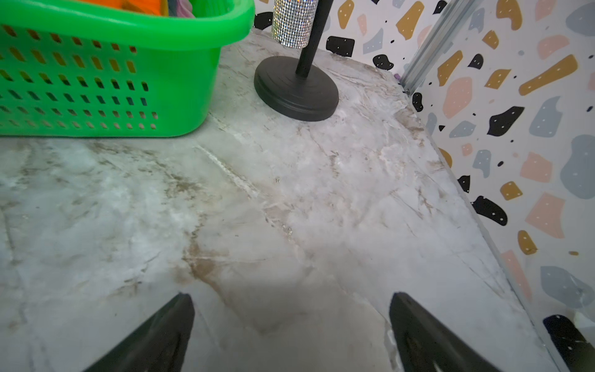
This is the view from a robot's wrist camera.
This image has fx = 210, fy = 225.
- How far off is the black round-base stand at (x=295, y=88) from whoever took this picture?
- 24.5 centimeters.
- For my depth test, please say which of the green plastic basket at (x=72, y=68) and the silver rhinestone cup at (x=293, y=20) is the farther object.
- The silver rhinestone cup.
